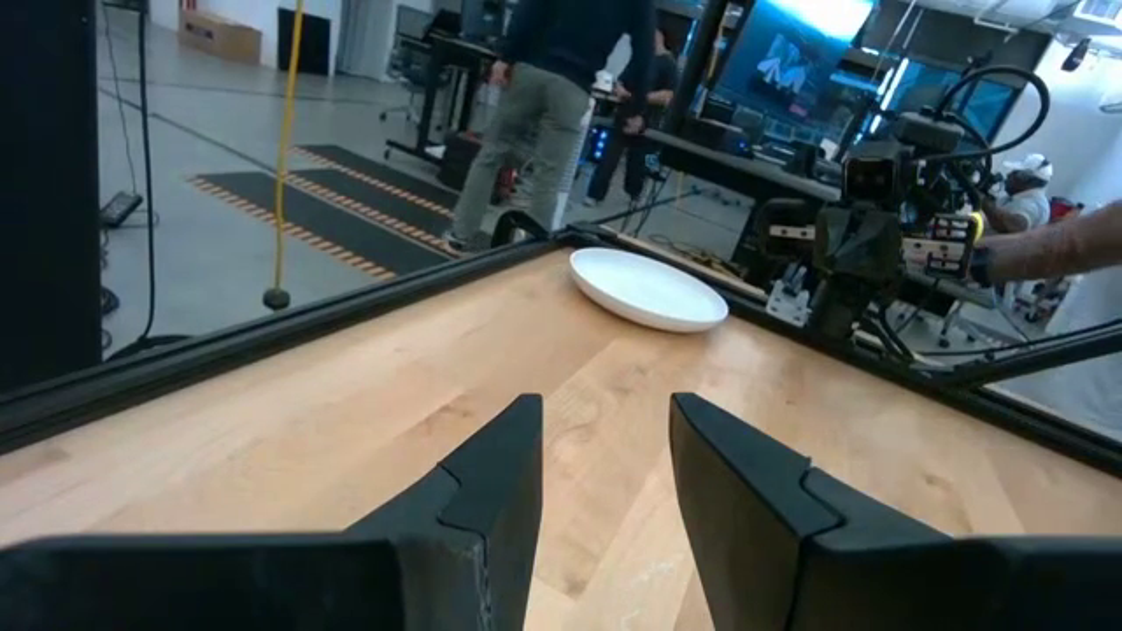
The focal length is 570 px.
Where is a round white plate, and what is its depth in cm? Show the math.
Position in the image: (649, 291)
Endpoints: (569, 266), (724, 317)
Apparent size = sqrt((724 - 569)**2 + (317 - 266)**2) = 163 px
True size ~ 17.5 cm
Depth = focal length * true size / apparent size = 570 * 17.5 / 163 = 61.2 cm
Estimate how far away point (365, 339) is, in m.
0.41
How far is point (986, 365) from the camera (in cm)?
63.3
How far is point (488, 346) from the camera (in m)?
0.45
